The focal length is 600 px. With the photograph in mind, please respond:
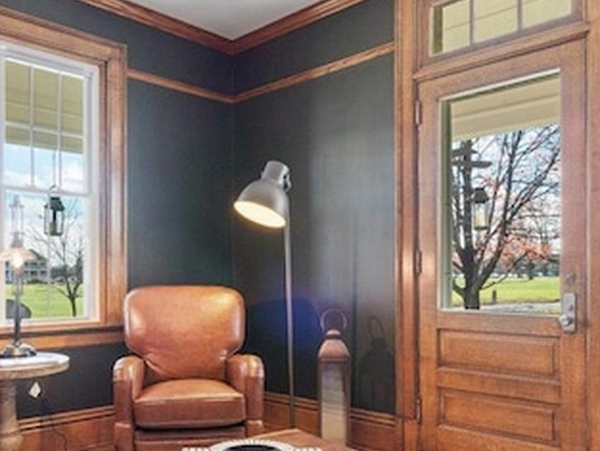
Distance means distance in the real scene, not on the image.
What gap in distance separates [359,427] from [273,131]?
2.15 meters

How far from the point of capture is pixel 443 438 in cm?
338

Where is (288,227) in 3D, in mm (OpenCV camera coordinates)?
(-86, 21, 3876)

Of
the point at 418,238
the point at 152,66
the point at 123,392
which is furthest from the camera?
the point at 152,66

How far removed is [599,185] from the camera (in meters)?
2.95

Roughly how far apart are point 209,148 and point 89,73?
1.03m

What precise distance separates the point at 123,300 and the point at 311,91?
190cm

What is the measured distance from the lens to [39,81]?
12.3 ft

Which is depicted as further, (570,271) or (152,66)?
(152,66)

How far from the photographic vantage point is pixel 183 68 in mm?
4455

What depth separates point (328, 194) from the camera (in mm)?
4087

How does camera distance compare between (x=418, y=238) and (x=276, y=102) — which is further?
(x=276, y=102)

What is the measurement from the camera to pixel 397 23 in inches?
148

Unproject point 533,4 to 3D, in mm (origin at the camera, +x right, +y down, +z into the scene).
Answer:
(1174, -1108, 3302)

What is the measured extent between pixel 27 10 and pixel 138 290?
5.90 feet

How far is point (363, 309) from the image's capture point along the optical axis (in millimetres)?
3809

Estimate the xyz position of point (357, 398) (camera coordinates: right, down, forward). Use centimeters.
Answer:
(35, 110, 378)

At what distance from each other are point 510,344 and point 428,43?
1.76m

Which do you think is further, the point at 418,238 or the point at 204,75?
the point at 204,75

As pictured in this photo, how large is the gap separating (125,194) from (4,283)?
38.2 inches

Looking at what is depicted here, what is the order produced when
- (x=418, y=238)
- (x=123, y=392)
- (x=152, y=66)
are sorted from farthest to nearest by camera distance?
(x=152, y=66), (x=418, y=238), (x=123, y=392)

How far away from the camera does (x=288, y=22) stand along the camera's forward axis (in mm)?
4347

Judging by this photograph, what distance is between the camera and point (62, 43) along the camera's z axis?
3.75m
